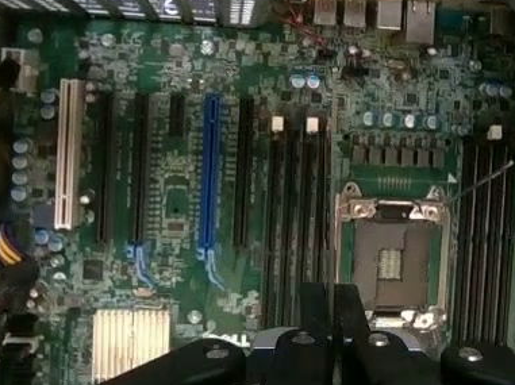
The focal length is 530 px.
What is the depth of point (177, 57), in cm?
32.1
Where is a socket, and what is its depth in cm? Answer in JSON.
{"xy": [389, 260], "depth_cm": 33.7}
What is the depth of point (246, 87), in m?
0.326
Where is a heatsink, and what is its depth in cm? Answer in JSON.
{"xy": [129, 339], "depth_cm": 31.8}
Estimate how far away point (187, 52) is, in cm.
32.2
